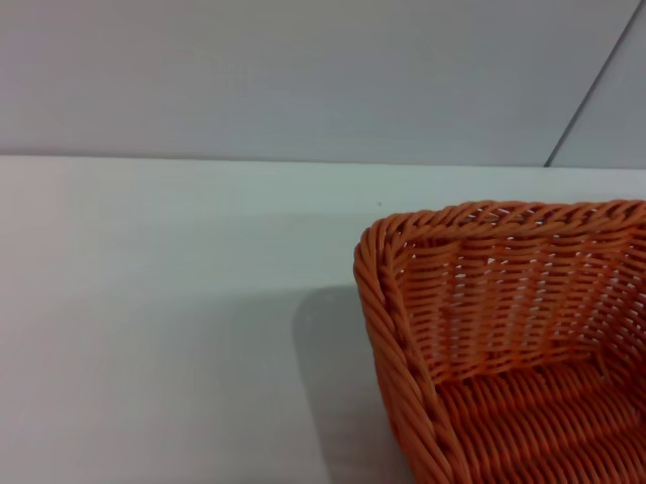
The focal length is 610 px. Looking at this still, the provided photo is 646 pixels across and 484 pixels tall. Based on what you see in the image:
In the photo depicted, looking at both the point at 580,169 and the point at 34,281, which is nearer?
the point at 34,281

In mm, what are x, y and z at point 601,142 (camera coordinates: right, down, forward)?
(228, -82, 498)

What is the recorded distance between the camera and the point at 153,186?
0.398m

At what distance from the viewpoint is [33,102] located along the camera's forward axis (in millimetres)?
369

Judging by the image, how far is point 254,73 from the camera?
0.373 meters

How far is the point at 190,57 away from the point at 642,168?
0.402 meters

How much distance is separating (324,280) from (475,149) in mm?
177

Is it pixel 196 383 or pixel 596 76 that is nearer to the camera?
pixel 196 383

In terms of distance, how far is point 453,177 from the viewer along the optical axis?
468 millimetres

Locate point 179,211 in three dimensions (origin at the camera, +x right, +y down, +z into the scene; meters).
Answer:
(-0.086, -0.021, 0.388)

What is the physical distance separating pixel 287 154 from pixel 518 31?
17.0 cm

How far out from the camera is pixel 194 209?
1.286 feet

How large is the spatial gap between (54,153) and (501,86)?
11.93 inches

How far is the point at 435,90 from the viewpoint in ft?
1.364

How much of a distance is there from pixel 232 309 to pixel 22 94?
178mm

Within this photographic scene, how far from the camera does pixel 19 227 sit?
361 millimetres

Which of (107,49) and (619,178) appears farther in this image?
(619,178)

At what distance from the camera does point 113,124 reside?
38.5 centimetres

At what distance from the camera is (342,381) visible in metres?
0.331

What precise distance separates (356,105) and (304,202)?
73 mm

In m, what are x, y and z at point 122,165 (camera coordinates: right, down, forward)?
(-0.127, -0.052, 0.405)
